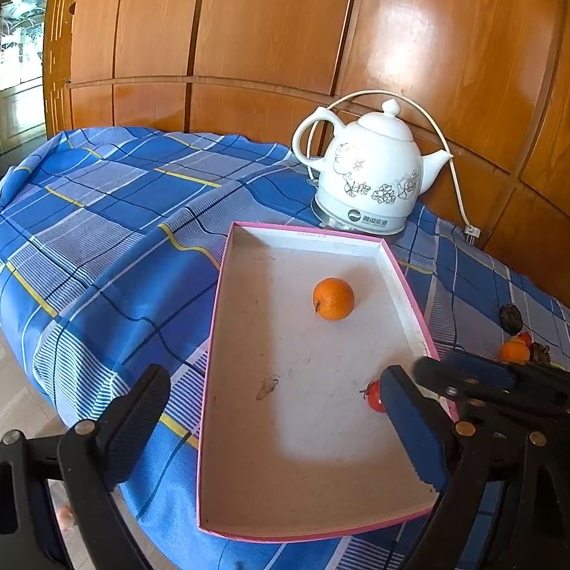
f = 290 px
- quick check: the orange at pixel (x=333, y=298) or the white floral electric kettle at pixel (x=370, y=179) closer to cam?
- the orange
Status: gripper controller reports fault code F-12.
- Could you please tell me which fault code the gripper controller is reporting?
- The gripper controller is reporting fault code F-12.
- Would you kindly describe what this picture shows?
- Dark gripper jaws reach over a cloth-covered surface holding a shallow pink-edged box with an orange fruit and a small red fruit inside, with a white kettle behind it and wood panelling in the background.
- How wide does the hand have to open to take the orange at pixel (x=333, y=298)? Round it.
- ~4 cm
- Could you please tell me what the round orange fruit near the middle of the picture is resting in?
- It is resting in a shallow white box with pink edges.
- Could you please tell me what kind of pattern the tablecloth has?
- The tablecloth has a plaid pattern of checks and crossing lines.
